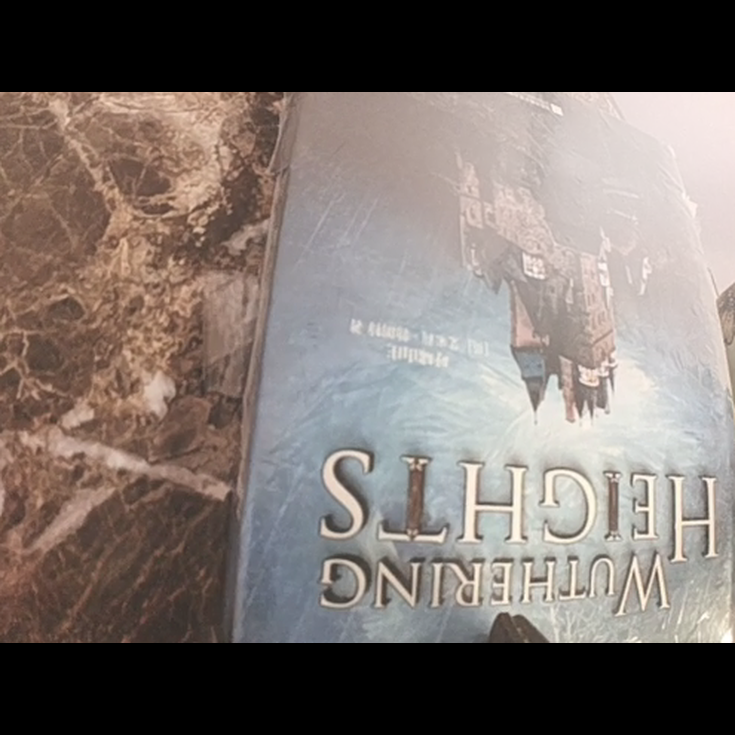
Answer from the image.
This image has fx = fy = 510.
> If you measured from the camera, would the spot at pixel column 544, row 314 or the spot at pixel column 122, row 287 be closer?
The spot at pixel column 122, row 287.
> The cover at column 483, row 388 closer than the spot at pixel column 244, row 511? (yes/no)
No.
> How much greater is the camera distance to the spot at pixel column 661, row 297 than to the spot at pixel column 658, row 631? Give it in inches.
Roughly 1.5 inches.
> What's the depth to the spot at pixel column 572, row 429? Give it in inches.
Roughly 4.4 inches.
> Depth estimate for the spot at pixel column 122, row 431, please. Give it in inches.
Roughly 3.7 inches.
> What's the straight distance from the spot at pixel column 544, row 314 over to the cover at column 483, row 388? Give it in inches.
Roughly 1.1 inches.
